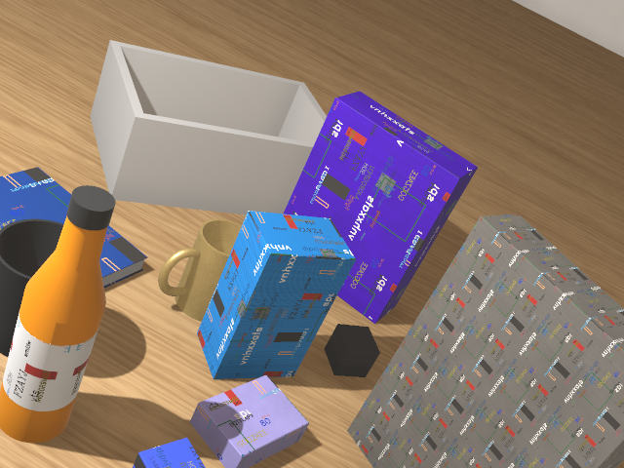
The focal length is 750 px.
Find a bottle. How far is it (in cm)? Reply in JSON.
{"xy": [58, 325], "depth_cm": 54.8}
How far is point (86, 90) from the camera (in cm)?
112.8
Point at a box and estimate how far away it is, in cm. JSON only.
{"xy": [379, 196], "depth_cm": 88.0}
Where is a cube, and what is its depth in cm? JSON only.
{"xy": [351, 350], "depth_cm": 81.2}
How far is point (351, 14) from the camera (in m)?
2.02
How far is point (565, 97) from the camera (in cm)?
218.6
